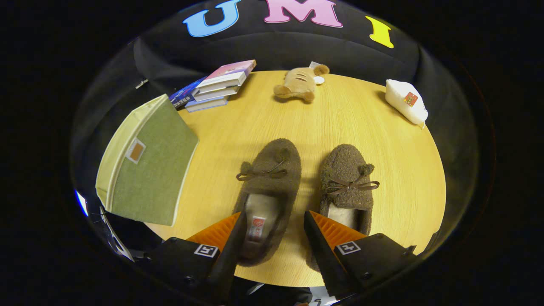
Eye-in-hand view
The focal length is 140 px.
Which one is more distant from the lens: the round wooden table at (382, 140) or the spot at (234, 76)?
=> The spot at (234, 76), I'd say.
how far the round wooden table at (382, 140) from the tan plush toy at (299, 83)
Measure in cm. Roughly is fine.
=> 28 centimetres
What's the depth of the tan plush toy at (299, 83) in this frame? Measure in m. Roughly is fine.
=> Roughly 0.33 metres from the viewpoint.
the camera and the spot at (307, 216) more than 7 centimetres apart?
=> Yes
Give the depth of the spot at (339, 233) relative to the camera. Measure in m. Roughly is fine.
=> Roughly 0.09 metres from the viewpoint.
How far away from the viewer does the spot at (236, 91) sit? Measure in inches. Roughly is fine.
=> I'd say 15 inches.
